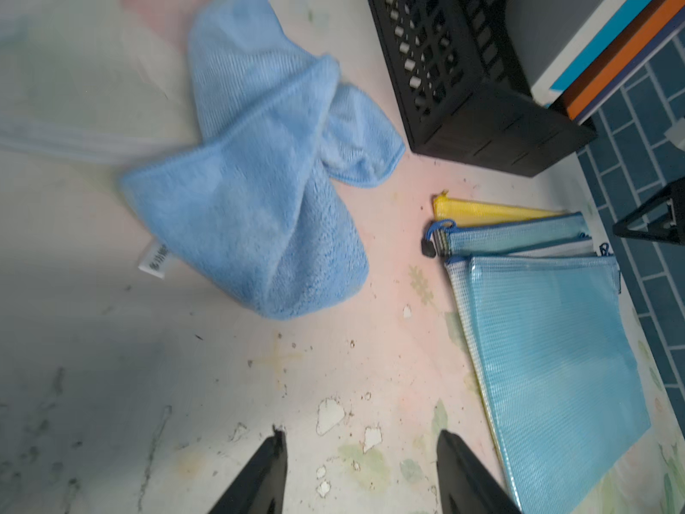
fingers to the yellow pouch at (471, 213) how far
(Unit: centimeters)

27.4

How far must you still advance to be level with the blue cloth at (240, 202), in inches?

4.1

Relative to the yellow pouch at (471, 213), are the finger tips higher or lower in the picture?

lower

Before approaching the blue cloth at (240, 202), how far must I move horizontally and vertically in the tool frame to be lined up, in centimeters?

left 7.1 and up 4.7

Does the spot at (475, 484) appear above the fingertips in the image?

no

